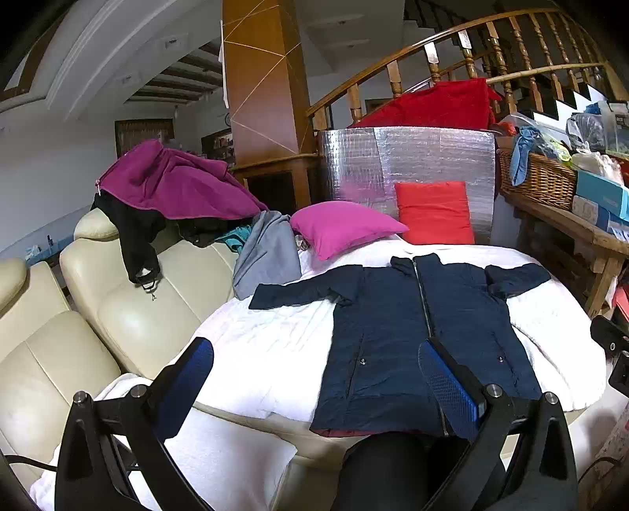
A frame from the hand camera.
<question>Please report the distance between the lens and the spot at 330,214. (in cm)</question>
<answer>90.4 centimetres</answer>
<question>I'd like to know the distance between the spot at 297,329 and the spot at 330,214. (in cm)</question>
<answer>48.6 centimetres</answer>
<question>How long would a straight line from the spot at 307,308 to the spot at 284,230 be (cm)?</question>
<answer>41.2 centimetres</answer>
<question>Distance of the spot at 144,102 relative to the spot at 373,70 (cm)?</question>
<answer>434.7 centimetres</answer>
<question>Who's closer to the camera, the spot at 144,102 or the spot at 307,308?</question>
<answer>the spot at 307,308</answer>
